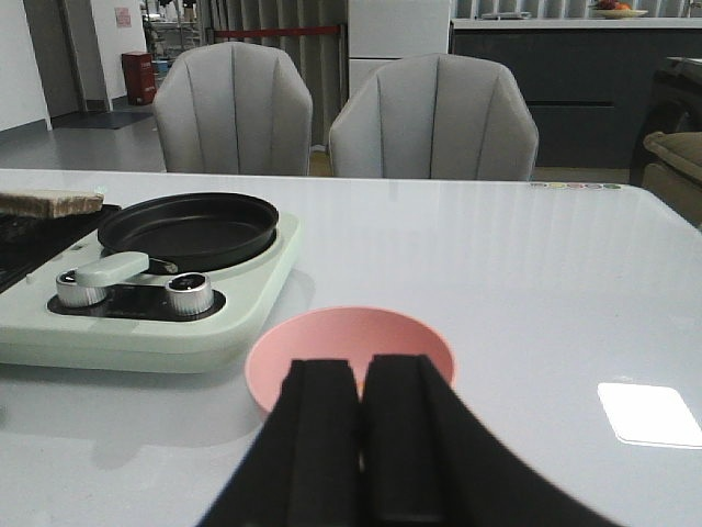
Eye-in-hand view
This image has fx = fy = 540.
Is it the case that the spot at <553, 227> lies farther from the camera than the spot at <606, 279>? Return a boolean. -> true
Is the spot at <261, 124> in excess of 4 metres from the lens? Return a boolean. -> false
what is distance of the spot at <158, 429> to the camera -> 0.369 metres
